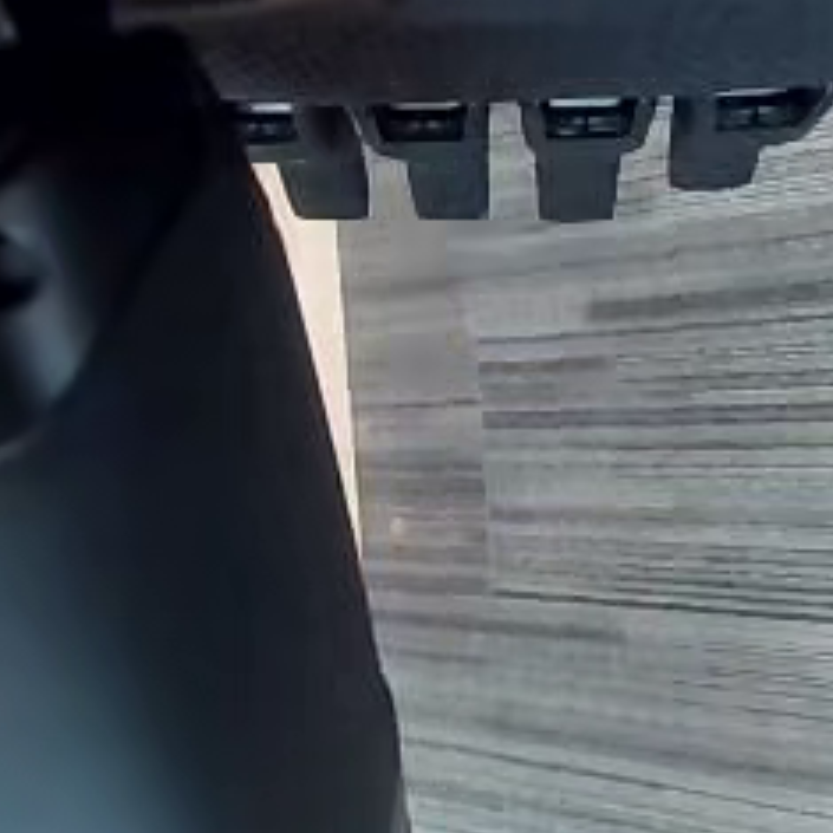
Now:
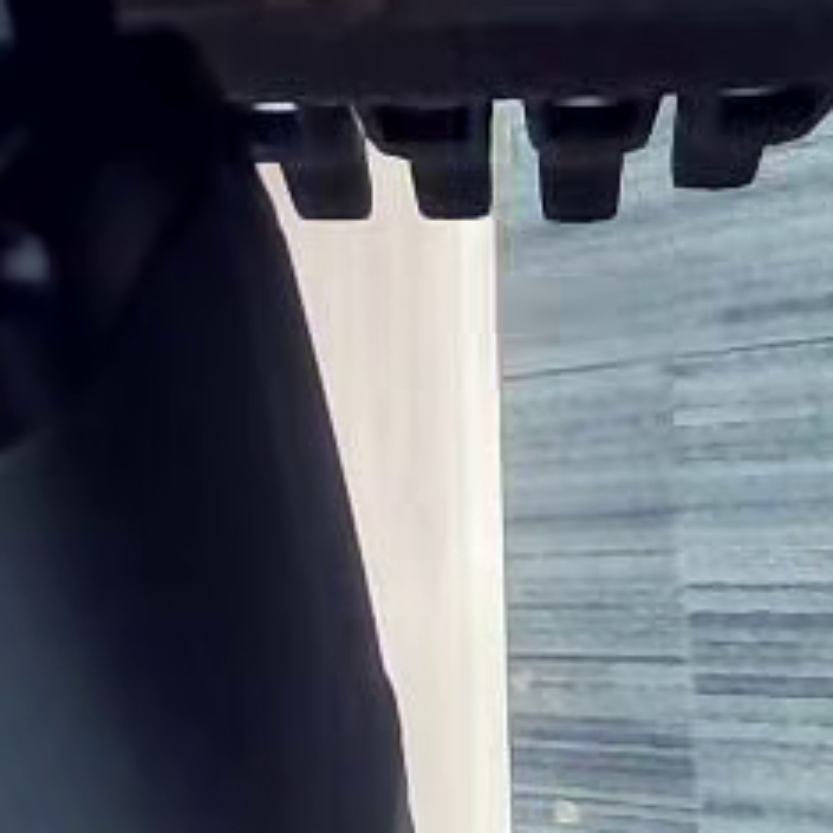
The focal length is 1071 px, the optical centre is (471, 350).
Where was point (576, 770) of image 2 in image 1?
[400, 489]
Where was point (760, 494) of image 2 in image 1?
[524, 262]
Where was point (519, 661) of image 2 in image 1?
[357, 407]
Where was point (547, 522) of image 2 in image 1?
[372, 295]
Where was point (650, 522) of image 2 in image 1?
[446, 291]
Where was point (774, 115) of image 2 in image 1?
on the gripper
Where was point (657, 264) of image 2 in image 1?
hidden
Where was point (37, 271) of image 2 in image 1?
on the gripper
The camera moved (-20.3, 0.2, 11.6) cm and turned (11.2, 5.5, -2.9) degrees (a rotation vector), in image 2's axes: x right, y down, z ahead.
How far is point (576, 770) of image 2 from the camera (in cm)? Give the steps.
Same point in image 1: (400, 489)
Lens distortion: small
Corrected for the turn = (400, 489) rotated by (-11.2, -5.5, 2.9) degrees = (277, 707)
Parallax in x = 277 - 576 = -299 px
Pixels from centre = 277 - 471 = -194 px
Depth = (focal length · move right - pixels from centre · move ahead) / parallax = (1071 · (-20.3) - (-194) · 11.6) / (-299) = (-21741.3 - (-2250.4)) / (-299) = -19490.9 / (-299) = 65.2 cm
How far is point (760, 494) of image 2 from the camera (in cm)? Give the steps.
Same point in image 1: (524, 262)
Lens distortion: small
Corrected for the turn = (524, 262) rotated by (-11.2, -5.5, 2.9) degrees = (420, 472)
Parallax in x = 420 - 760 = -340 px
Pixels from centre = 420 - 471 = -51 px
Depth = (focal length · move right - pixels from centre · move ahead) / parallax = (1071 · (-20.3) - (-51) · 11.6) / (-340) = (-21741.3 - (-591.6)) / (-340) = -21149.7 / (-340) = 62.2 cm
